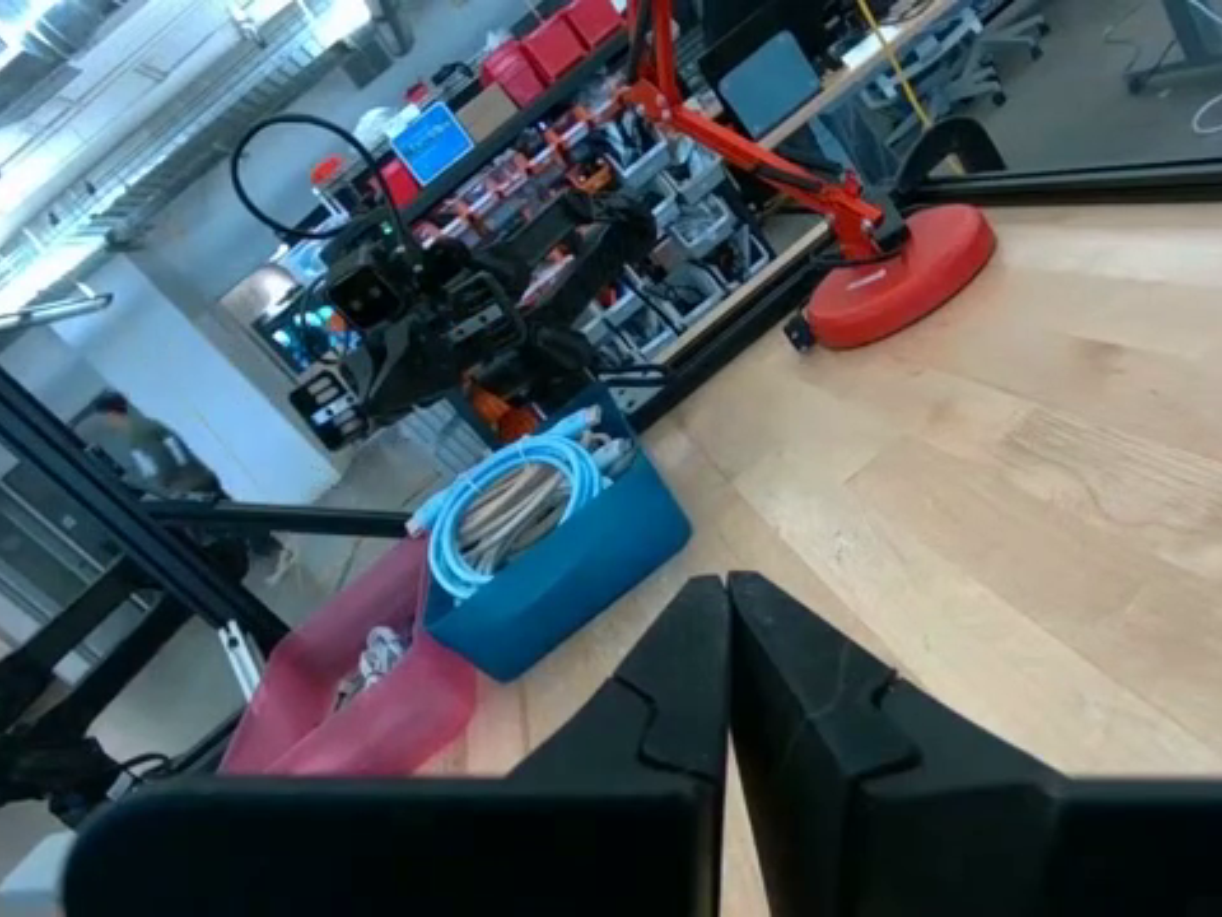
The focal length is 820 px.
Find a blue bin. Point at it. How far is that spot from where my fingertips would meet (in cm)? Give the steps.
Where the fingertips would meet: at (719, 603), depth ≈ 10.9 cm
Blue bin: at (627, 533), depth ≈ 52.3 cm
Ahead = object depth − fingertip depth = 52.3 − 10.9 = 41.4 cm
Right of the fingertips ≈ -1.8 cm
Down from the fingertips ≈ 2.6 cm
Total distance = √(ahead² + right² + down²) = √(41.4² + (-1.8)² + 2.6²) = 41.5 cm
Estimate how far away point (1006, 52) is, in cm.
409.8
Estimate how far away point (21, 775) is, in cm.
74.5
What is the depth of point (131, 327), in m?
4.80
